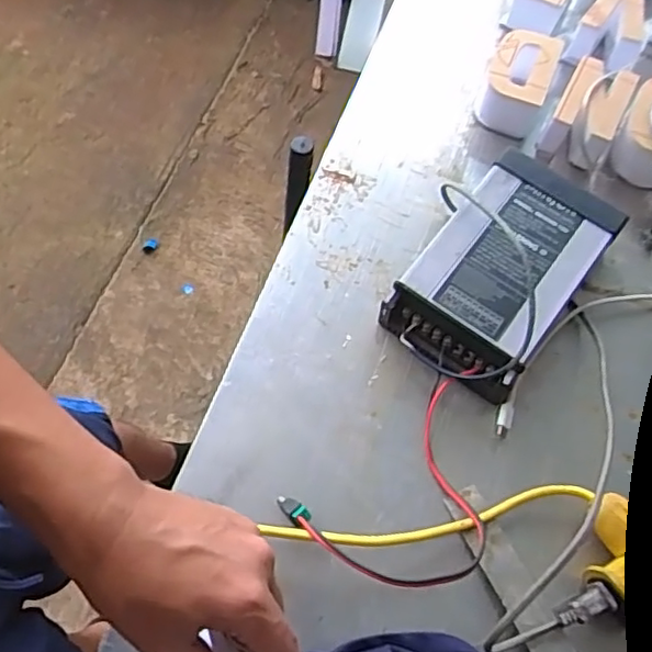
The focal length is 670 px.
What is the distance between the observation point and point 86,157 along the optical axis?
1.60 meters

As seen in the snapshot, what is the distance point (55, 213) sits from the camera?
1.54m

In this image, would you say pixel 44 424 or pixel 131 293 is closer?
pixel 44 424

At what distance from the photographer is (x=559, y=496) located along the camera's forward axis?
1.570ft

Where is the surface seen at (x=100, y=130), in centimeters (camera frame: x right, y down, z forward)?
(-55.0, -47.8, 162.3)

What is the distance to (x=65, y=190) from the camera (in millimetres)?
1568

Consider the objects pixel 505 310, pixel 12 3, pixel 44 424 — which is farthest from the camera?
pixel 12 3

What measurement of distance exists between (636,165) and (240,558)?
1.572ft

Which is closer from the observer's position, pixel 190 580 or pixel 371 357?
pixel 190 580

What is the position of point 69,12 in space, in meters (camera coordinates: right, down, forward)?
(-0.708, -0.866, 1.840)

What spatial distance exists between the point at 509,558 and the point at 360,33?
1.56 meters

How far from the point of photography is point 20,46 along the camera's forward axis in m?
1.76

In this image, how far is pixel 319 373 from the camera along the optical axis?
51.6 centimetres

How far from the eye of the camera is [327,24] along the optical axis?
1.79 meters

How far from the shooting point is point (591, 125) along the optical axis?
1.867 feet

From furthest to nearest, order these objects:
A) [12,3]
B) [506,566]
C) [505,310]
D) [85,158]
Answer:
[12,3] > [85,158] > [505,310] > [506,566]

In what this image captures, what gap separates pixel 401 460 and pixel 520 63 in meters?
0.38

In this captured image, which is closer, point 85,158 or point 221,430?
point 221,430

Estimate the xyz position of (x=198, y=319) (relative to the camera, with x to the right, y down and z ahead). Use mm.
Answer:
(-265, -13, 1379)

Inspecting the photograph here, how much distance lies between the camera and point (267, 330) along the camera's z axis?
52.4cm

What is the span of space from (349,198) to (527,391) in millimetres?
223

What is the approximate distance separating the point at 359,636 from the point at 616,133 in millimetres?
454

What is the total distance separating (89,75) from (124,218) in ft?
1.58
